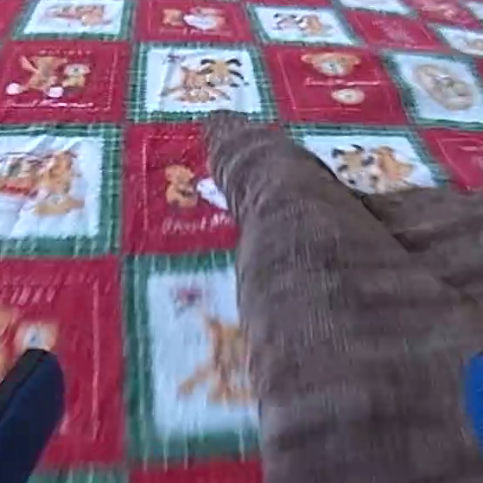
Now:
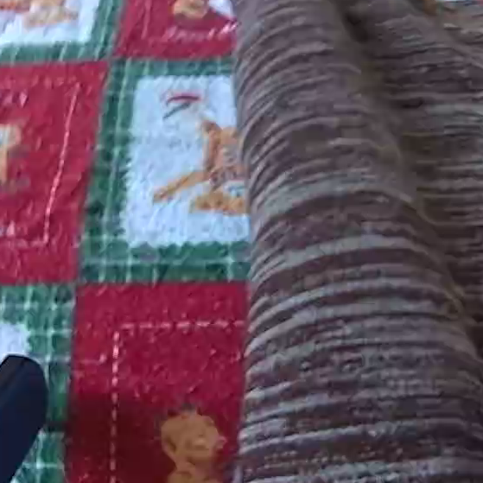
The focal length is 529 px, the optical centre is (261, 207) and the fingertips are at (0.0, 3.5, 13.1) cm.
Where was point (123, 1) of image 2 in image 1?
[122, 187]
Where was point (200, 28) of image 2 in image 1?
[192, 218]
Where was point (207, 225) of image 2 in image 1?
[222, 416]
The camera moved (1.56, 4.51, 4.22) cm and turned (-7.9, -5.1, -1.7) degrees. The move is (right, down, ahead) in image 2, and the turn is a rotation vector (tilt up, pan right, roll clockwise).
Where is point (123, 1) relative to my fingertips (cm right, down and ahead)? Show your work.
In image 1: (122, 187)
Lens distortion: too large to triangulate
Depth ~ 21.8 cm
Right of the camera ~ -6.2 cm
Down from the camera ~ -9.2 cm
Offset = (right, down, depth) - fingertips = (-6.2, -9.2, 21.8) - (0.0, 3.5, 13.1) = (-6.2, -12.7, 8.7) cm
If I closed now, would that point be between the fingertips? no
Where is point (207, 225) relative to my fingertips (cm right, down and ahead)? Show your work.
In image 1: (222, 416)
Lens distortion: too large to triangulate
Depth ~ 15.0 cm
Right of the camera = (x - centre x) * depth / focal length = (207 - 261) * 15.0 / 529 = -1.5 cm
Down from the camera = (y - centre y) * depth / focal length = (225 - 207) * 15.0 / 529 = 0.5 cm
Offset = (right, down, depth) - fingertips = (-1.5, 0.5, 15.0) - (0.0, 3.5, 13.1) = (-1.5, -3.0, 1.9) cm
If I closed now, would that point be between the fingertips? no
